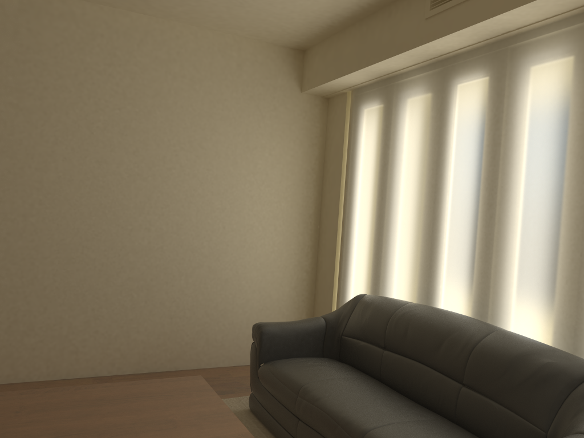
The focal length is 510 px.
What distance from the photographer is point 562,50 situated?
8.86ft

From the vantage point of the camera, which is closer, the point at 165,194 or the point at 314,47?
the point at 165,194

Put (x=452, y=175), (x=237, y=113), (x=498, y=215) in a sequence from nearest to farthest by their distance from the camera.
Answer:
(x=498, y=215)
(x=452, y=175)
(x=237, y=113)

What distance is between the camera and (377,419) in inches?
98.4

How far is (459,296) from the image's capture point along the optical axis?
3.26 meters

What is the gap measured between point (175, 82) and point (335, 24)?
1.42 meters

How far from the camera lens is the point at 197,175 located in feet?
14.6

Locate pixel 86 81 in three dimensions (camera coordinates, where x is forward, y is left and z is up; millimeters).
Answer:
(4017, 1628, 1089)

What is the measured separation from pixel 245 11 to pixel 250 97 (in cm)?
84

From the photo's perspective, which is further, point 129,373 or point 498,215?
point 129,373

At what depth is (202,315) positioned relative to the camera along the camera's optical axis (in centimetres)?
452

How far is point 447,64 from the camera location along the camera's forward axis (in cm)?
348

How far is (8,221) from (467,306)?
3.36m

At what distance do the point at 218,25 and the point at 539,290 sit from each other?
3.24 metres

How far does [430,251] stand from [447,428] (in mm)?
1341

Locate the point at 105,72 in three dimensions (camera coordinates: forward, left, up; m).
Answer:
(4.07, 1.50, 1.18)

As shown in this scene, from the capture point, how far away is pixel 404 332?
309 centimetres

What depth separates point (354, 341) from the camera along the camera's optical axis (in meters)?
3.53

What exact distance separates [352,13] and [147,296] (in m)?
2.82

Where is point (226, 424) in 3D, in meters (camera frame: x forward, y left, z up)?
(2.28, 0.30, -0.93)

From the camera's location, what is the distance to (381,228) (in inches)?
160

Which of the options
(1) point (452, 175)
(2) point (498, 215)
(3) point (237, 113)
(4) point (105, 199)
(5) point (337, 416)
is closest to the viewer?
(5) point (337, 416)

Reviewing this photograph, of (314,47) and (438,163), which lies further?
(314,47)
